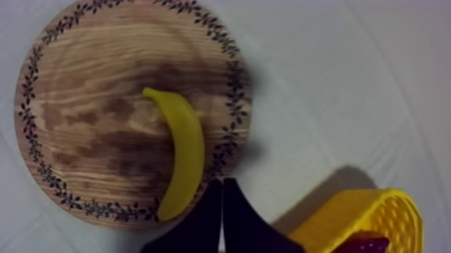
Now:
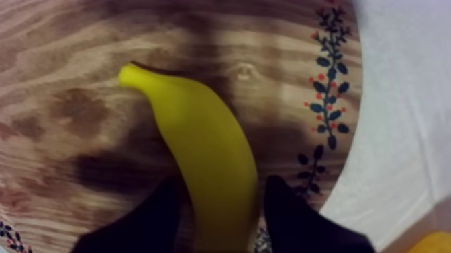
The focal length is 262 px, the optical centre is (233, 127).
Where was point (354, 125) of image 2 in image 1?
[250, 112]
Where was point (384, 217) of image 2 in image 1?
[289, 173]
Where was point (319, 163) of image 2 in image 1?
[234, 131]
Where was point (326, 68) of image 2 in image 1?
[232, 87]
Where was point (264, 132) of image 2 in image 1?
[206, 117]
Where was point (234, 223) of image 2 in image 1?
[192, 148]
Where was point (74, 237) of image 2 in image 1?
[104, 181]
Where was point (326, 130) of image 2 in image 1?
[235, 115]
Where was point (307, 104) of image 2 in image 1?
[224, 103]
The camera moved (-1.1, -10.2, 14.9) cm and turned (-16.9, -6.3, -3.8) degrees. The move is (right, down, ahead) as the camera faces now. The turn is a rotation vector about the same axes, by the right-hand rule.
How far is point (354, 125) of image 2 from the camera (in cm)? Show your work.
In image 1: (250, 112)
Lens distortion: too large to triangulate
Estimated depth ~ 13.5 cm
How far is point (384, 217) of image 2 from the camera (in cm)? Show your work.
In image 1: (289, 173)
Lens distortion: too large to triangulate
Estimated depth ~ 17.1 cm
